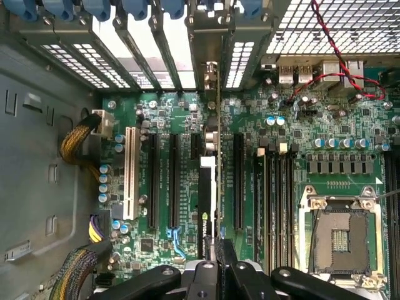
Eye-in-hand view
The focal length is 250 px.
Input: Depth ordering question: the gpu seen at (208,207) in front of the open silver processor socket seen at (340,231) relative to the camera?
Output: Yes
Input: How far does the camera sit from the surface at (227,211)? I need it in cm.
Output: 23.4 centimetres
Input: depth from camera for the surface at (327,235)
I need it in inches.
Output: 9.0 inches
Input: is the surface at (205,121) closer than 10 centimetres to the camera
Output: No
